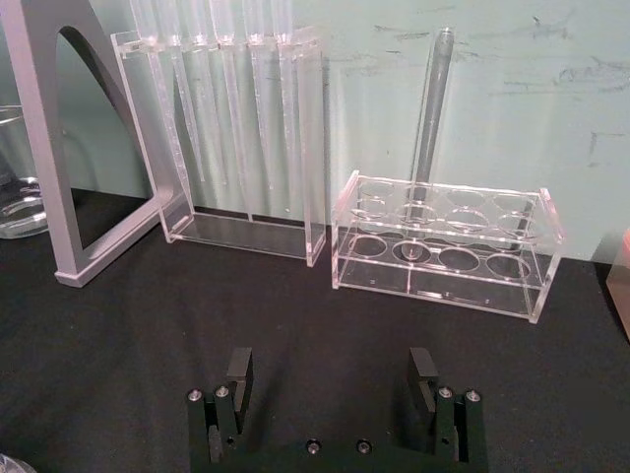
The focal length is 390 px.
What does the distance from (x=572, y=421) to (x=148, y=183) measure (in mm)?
457

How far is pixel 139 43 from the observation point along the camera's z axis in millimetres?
297

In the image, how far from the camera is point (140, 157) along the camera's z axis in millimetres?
440

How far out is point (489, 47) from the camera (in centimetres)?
27.8

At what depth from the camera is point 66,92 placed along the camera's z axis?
0.428 meters

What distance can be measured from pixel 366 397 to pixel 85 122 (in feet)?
1.403

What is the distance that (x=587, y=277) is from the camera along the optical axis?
321 millimetres

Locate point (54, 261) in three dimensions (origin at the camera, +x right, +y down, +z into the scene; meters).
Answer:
(-0.246, 0.024, 0.367)

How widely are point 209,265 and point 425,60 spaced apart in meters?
0.249

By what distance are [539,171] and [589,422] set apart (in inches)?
7.32

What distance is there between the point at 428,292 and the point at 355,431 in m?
0.131

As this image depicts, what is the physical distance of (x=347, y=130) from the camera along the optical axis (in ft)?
1.135

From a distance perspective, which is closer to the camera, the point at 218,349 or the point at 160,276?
the point at 218,349

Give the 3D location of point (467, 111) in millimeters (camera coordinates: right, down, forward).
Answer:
(123, -99, 306)

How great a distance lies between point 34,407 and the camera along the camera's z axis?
9.33 inches

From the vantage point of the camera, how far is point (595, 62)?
264 mm

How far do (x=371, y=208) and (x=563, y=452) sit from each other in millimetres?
229

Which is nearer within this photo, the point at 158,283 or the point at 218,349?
the point at 218,349

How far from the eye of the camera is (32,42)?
0.269 metres

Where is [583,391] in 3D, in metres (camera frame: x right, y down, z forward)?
(0.165, 0.095, 0.235)

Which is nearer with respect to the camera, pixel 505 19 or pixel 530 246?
pixel 505 19
